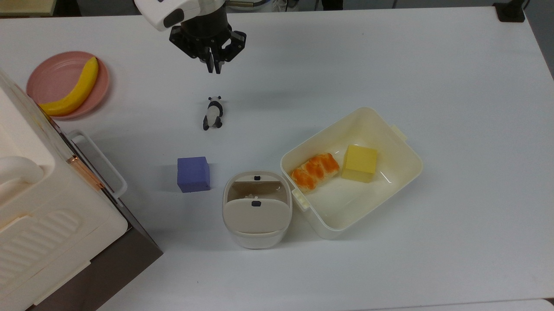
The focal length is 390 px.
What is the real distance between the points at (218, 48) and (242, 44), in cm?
5.0
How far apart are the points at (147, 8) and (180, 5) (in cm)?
4.6
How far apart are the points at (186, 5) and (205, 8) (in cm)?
3.0
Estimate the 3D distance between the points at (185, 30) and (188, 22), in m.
0.03
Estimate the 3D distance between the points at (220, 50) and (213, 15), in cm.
12.4
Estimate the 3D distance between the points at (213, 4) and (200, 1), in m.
0.02
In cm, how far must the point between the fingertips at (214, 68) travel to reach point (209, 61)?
2.8
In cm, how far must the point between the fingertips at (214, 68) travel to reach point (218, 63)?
3.1
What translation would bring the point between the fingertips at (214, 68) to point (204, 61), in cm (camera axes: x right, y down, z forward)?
-1.5, -0.6, -2.8
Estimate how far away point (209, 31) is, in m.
0.60
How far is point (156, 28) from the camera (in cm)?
53.0
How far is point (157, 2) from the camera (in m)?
0.53
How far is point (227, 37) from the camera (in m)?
0.64
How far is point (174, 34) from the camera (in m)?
0.65
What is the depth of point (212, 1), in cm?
53.9
